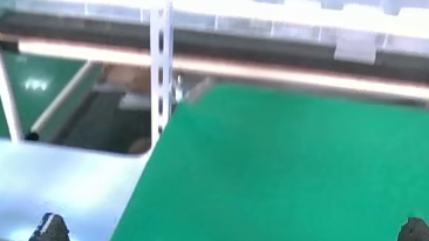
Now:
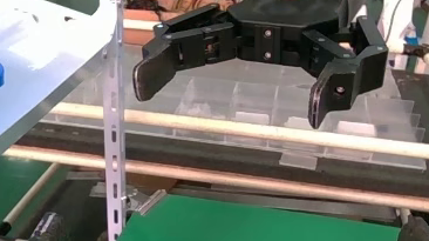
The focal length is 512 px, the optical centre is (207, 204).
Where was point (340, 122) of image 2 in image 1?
[402, 9]
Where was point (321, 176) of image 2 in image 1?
[381, 69]
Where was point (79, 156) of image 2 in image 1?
[114, 50]
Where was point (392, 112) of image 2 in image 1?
out of view
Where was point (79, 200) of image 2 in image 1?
[107, 112]
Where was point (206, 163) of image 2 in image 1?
[252, 58]
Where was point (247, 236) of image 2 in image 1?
[308, 125]
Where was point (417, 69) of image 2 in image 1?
out of view
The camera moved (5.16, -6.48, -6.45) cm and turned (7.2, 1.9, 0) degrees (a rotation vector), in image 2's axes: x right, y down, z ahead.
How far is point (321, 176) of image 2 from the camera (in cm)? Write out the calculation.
Match in image 1: (381, 69)
Lens distortion: small
Corrected for the turn = (381, 69) rotated by (-7.2, -1.9, 0) degrees = (358, 137)
Disparity in y = 137 - 176 = -39 px
Pixels from centre = 137 - 204 = -67 px
Depth = (focal length × move down - pixels from centre × move ahead) / disparity = (512 × (-6.48) - (-67) × (-6.45)) / (-39) = (-3317.76 - 432.15) / (-39) = -3749.91 / (-39) = 96.2 cm
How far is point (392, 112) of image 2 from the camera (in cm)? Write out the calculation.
Match in image 1: out of view, so can't triangulate
Estimated depth ≈ 110.7 cm
